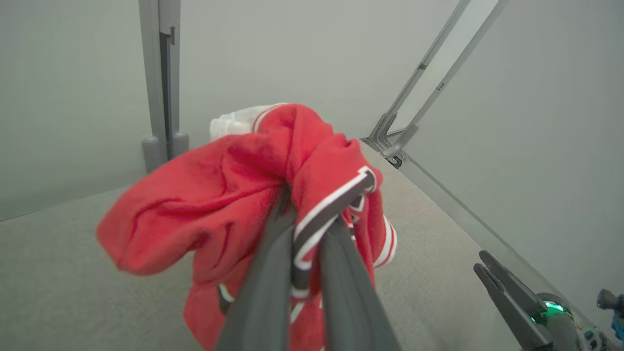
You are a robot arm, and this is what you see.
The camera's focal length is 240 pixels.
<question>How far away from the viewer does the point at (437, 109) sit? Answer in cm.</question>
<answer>92.4cm</answer>
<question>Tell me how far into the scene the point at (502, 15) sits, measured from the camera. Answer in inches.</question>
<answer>28.0in</answer>
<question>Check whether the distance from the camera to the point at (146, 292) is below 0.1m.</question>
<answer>no</answer>
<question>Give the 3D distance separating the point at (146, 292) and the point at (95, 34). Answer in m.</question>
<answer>0.429m</answer>
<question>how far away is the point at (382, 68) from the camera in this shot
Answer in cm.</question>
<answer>88.8cm</answer>
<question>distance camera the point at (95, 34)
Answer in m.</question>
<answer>0.384m</answer>
